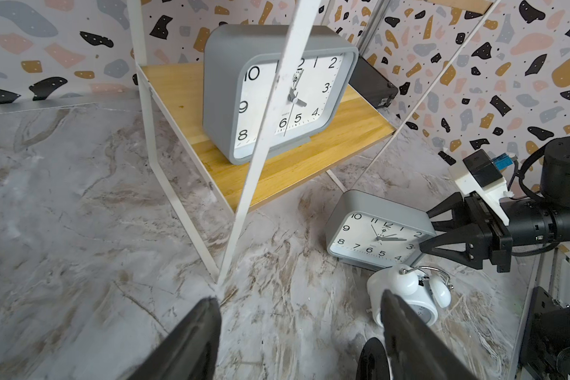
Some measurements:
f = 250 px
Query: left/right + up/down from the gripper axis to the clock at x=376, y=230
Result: Right 10.6 centimeters, down 14.7 centimeters
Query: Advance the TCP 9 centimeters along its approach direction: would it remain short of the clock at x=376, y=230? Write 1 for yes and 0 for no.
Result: 1
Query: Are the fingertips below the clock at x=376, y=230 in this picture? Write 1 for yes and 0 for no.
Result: 1
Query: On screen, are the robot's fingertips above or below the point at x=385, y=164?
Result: Below
